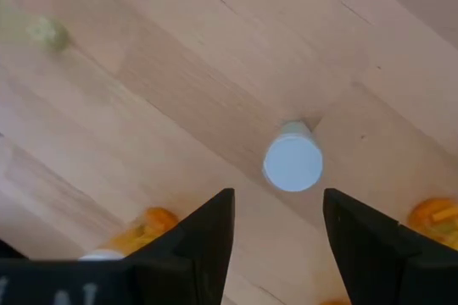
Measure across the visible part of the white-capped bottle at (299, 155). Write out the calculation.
Physical span ~ 2.5 cm
Opposite edges: (265, 155), (322, 155)
Apparent span = 322 - 265 = 57 px
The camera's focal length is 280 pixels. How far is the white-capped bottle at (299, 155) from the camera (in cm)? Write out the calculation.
Distance from the camera = focal length * physical span / apparent span = 280 * 2.5 / 57 = 12.3 cm
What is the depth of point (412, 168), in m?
0.174
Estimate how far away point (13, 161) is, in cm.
21.4
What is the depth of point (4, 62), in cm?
19.4
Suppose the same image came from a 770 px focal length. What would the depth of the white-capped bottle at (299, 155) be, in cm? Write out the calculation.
Distance from the camera = focal length * physical span / apparent span = 770 * 2.5 / 57 = 33.8 cm
